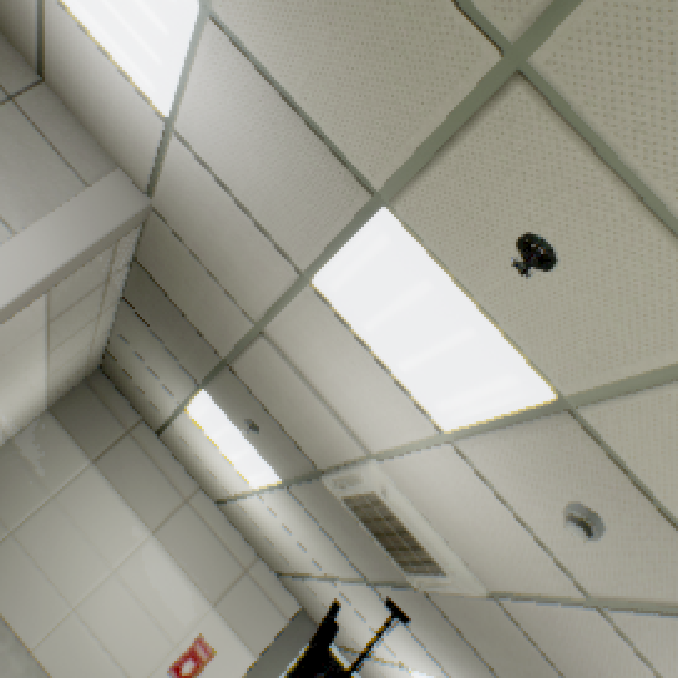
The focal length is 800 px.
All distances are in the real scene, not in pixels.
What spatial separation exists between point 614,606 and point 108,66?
3494mm

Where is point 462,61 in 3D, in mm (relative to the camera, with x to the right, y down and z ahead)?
(351, -794, 2145)

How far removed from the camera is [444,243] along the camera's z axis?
283 cm

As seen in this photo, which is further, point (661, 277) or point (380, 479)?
point (380, 479)

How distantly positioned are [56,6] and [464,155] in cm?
256

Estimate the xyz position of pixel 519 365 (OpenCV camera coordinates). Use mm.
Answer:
(673, 69, 3031)

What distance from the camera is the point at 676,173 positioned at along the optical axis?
1.91 m

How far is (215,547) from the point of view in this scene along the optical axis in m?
9.42

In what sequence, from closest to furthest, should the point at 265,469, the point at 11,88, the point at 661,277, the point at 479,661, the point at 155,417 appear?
the point at 661,277, the point at 11,88, the point at 479,661, the point at 265,469, the point at 155,417

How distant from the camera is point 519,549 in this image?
165 inches

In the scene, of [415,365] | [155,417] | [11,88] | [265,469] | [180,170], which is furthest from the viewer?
[155,417]

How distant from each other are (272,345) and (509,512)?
1.65m

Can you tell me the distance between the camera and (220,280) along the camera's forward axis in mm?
4710

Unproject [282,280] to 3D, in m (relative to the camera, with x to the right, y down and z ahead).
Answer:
(-0.28, -0.33, 4.07)

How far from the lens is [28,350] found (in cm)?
585

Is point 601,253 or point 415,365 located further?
point 415,365

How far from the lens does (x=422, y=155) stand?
2.59 metres

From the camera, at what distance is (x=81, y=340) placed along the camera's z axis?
7057mm

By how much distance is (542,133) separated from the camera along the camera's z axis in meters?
2.13

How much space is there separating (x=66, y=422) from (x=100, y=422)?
366mm

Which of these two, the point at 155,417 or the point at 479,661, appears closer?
the point at 479,661

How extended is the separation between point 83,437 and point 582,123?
8.10 metres

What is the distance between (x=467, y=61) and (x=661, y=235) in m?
0.71
